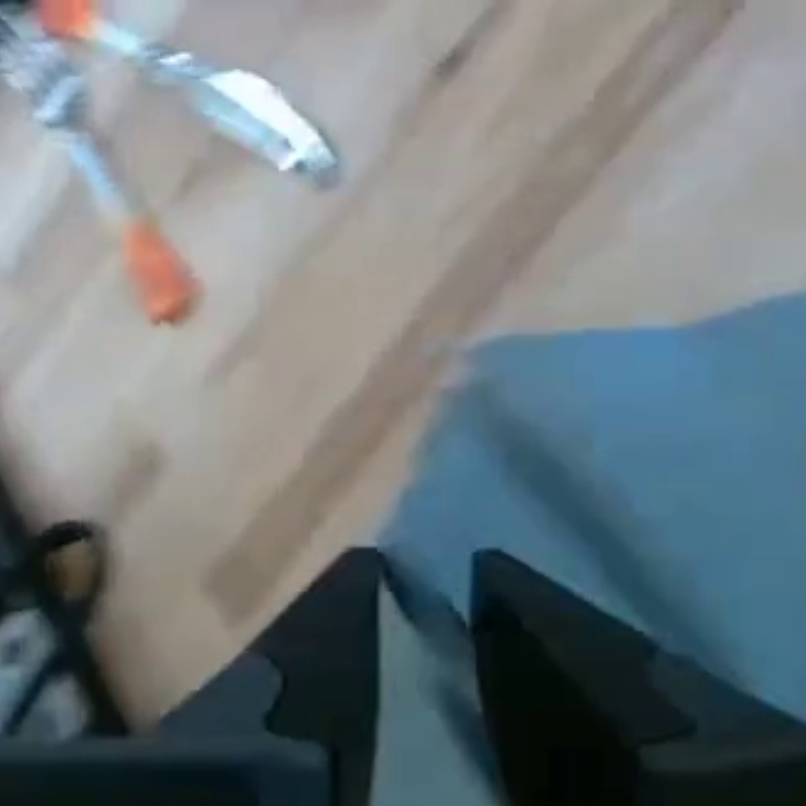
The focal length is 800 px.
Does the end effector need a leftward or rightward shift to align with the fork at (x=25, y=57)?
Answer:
Left
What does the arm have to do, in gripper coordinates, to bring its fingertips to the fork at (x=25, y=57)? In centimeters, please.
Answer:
Left by 18.7 cm; up by 10.8 cm; forward by 36.0 cm
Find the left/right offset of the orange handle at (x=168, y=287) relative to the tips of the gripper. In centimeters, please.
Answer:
Left by 8.6 cm
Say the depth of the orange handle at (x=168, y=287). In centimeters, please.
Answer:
Around 30.6 cm
